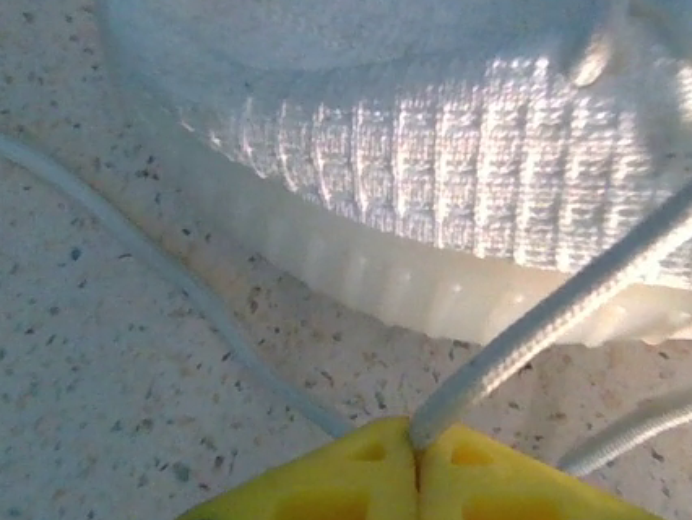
1. For this photo, is pixel (577, 103) or pixel (96, 504) closer to the camera?
Pixel (577, 103)
2. I want the depth gap: how far behind pixel (687, 36) is pixel (70, 15)? In inches, please. Round it. Don't use digits.
Four inches
3. Could you work out the distance between pixel (577, 103) and pixel (96, 504)? In inches, please. Round it. Don't use digits.
Six inches
